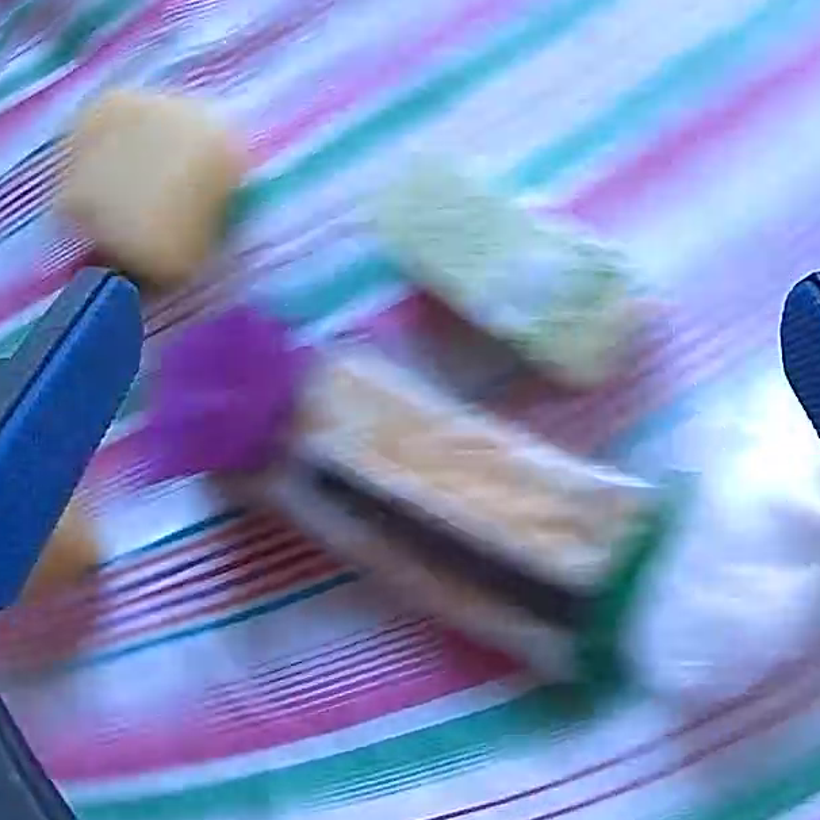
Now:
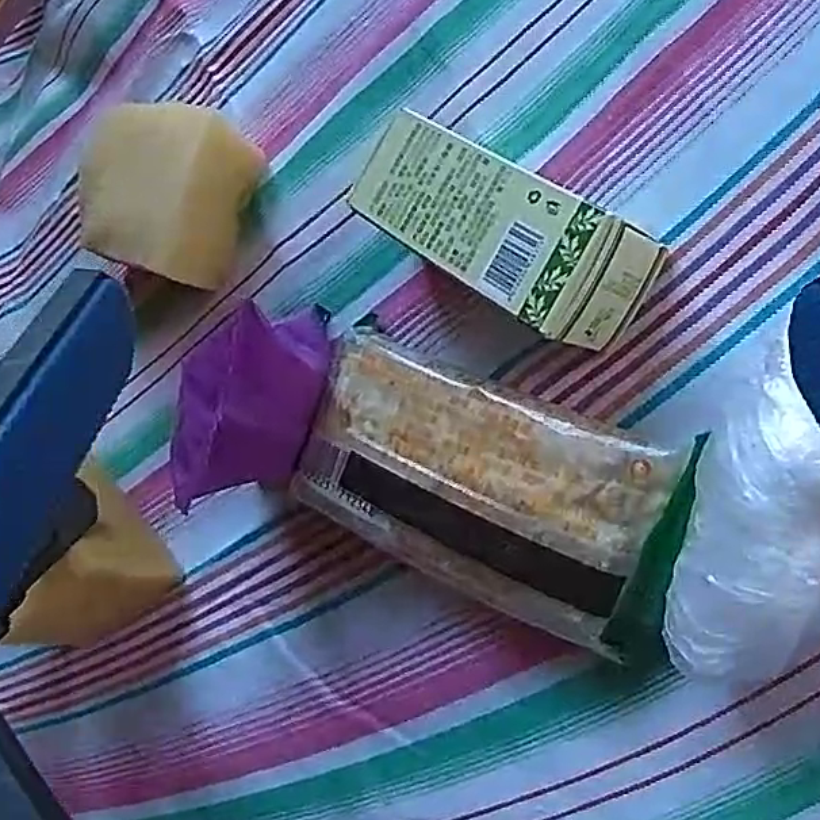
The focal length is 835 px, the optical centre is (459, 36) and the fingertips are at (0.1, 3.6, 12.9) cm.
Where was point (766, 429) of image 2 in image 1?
[748, 462]
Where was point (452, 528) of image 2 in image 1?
[428, 535]
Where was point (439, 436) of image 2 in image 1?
[417, 450]
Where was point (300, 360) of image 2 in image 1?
[280, 361]
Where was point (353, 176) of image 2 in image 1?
[355, 194]
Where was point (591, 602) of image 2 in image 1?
[563, 616]
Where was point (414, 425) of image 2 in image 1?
[392, 437]
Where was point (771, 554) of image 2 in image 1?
[748, 573]
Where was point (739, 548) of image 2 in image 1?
[718, 566]
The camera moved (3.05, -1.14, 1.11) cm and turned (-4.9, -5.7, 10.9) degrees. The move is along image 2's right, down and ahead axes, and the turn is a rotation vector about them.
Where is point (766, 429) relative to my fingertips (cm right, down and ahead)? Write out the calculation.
In image 1: (748, 462)
Lens distortion: too large to triangulate
Depth ≈ 12.4 cm
Right of the camera ≈ 5.2 cm
Down from the camera ≈ 6.7 cm
From the fingertips = (right, down, depth) - fingertips = (5.2, 6.7, 12.4) - (0.1, 3.6, 12.9) = (5.1, 3.1, -0.5) cm
Would the fingertips close on that exact spot? no
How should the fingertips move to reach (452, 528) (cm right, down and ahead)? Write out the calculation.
In image 1: (428, 535)
Lens distortion: significant, but it mostly cancels in the depth
Corrected for the turn = (428, 535) rotated by (4.9, 5.7, -10.9) degrees = (595, 435)
Parallax in x = 595 - 452 = 143 px
Pixels from centre = 595 - 459 = 136 px
Depth = (focal length * move right - pixels from centre * move ahead) / parallax = (835 * 3.05 - 136 * 1.11) / 143 = (2546.75 - 150.96) / 143 = 2395.79 / 143 = 16.8 cm
Right of the camera ≈ -0.1 cm
Down from the camera ≈ 11.3 cm
From the fingertips = (right, down, depth) - fingertips = (-0.1, 11.3, 16.8) - (0.1, 3.6, 12.9) = (-0.2, 7.7, 3.9) cm
Would the fingertips close on that exact spot? no
